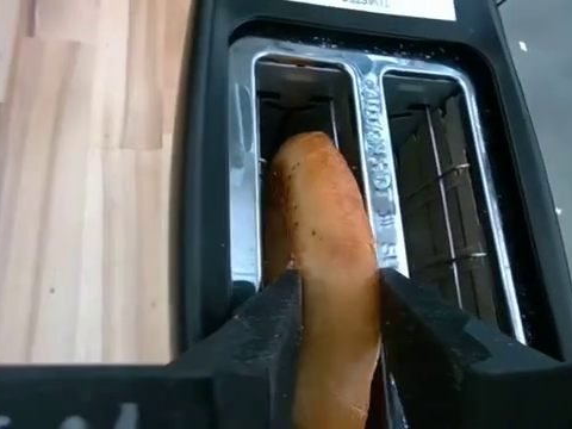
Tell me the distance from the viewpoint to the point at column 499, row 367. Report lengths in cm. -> Roughly 5.4 centimetres from the viewpoint.
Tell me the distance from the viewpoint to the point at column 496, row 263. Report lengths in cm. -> Roughly 12.2 centimetres from the viewpoint.
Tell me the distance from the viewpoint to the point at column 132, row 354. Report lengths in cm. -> Roughly 23.4 centimetres from the viewpoint.
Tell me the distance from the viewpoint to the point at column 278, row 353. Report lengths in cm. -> Roughly 6.7 centimetres from the viewpoint.
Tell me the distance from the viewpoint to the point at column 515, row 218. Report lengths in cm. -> Roughly 12.7 centimetres from the viewpoint.
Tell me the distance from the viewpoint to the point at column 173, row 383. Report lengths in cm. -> Roughly 3.5 centimetres from the viewpoint.
